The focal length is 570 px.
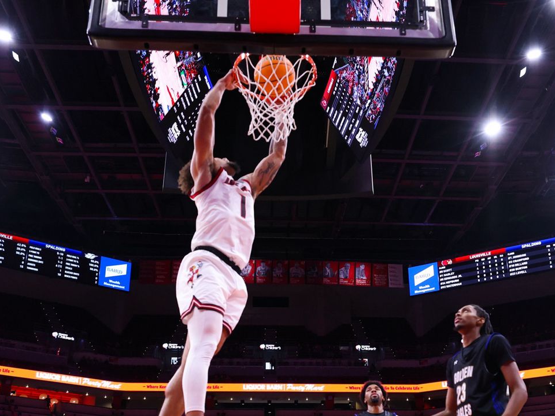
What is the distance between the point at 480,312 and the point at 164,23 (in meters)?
2.61

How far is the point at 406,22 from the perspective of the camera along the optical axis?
11.1 feet

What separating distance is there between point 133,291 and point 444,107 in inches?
528

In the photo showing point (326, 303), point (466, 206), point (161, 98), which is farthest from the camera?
point (326, 303)

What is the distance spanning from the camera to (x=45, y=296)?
789 inches

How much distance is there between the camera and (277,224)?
64.5 feet

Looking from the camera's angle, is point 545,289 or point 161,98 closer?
point 161,98

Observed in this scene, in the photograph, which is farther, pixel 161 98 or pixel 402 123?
pixel 402 123

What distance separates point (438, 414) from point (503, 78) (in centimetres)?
985

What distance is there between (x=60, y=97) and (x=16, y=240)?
6.92 metres

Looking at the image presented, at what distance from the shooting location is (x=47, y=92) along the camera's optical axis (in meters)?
12.3

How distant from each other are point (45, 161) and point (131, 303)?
782 centimetres

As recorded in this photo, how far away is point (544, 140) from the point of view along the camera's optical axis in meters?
14.2

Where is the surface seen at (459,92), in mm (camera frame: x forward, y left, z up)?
(12508, -3960, 2525)

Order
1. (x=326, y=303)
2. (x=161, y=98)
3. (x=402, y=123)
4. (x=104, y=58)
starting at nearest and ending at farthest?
(x=161, y=98) → (x=104, y=58) → (x=402, y=123) → (x=326, y=303)

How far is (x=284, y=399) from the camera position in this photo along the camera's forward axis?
2022 centimetres

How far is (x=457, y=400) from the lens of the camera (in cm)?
356

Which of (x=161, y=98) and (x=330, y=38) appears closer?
(x=330, y=38)

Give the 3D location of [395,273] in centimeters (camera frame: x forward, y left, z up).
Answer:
(2159, -444, -245)

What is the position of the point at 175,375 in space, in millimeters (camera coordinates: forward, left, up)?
(2950, 525, -861)

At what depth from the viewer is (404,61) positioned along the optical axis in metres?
6.10

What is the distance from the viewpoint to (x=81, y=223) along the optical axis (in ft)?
62.3

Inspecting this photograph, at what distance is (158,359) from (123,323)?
7.99 ft
